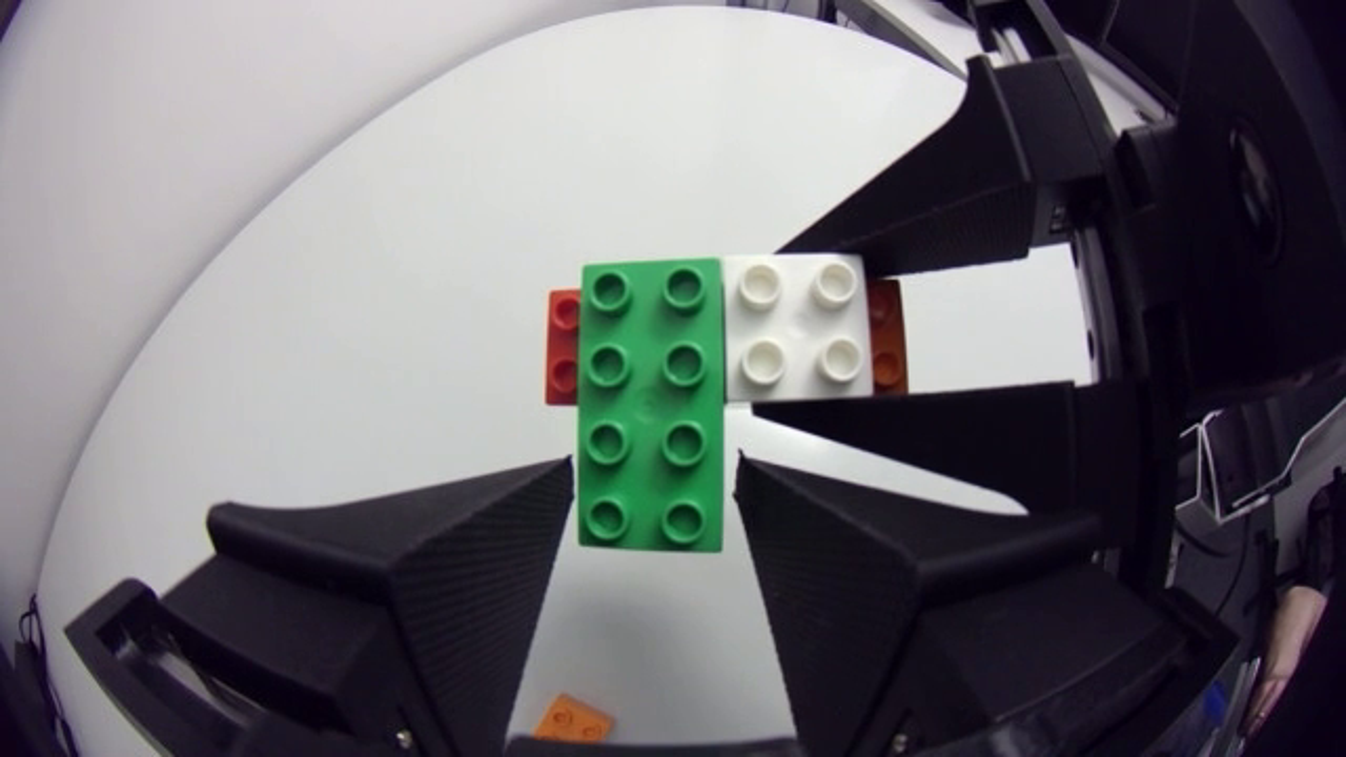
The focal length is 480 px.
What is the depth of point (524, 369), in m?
0.302
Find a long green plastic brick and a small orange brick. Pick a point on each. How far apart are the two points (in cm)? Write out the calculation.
Long green plastic brick: pixel (653, 305), depth ~ 9.8 cm
Small orange brick: pixel (573, 722), depth ~ 17.8 cm
Gap across the image ~ 19.9 cm
Depth gap = 17.8 - 9.8 = 8.0 cm
Distance = sqrt(gap across the image**2 + depth gap**2) = sqrt(19.9**2 + 8.0**2) = 21.4 cm
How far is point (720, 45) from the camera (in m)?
0.550
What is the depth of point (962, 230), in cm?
8.4
